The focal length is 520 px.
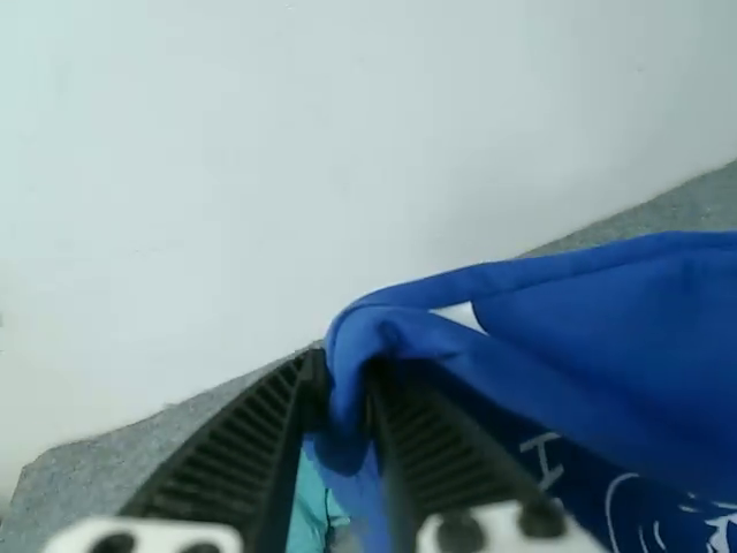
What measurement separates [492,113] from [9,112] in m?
0.386

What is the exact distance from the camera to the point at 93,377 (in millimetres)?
541

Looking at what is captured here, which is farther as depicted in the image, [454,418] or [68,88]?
[68,88]

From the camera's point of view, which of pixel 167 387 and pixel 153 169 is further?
pixel 167 387

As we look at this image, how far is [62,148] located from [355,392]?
395 mm

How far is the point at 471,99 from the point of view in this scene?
1.476ft

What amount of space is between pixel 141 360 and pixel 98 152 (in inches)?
8.73

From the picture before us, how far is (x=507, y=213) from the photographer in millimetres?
520

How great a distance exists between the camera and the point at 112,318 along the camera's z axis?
1.657 feet

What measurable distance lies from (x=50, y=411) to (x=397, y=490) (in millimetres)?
590

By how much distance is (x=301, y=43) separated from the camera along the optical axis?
0.403 m

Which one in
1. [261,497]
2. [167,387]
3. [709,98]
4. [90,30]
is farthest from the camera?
[167,387]

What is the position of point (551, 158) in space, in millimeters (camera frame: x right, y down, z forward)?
(175, -113, 494)

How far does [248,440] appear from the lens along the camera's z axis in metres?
0.098

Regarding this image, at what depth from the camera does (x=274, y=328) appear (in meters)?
0.547

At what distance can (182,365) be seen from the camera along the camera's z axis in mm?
551

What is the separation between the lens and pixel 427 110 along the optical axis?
0.448m

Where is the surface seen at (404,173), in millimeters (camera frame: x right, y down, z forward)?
(35, -96, 476)

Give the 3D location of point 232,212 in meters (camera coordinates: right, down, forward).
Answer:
(-0.121, -0.058, 0.466)

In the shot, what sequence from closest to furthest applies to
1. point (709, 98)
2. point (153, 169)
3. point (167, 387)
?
point (153, 169)
point (709, 98)
point (167, 387)

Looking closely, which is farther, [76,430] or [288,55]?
[76,430]

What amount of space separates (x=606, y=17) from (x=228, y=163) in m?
0.337

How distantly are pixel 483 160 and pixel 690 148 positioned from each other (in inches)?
8.46
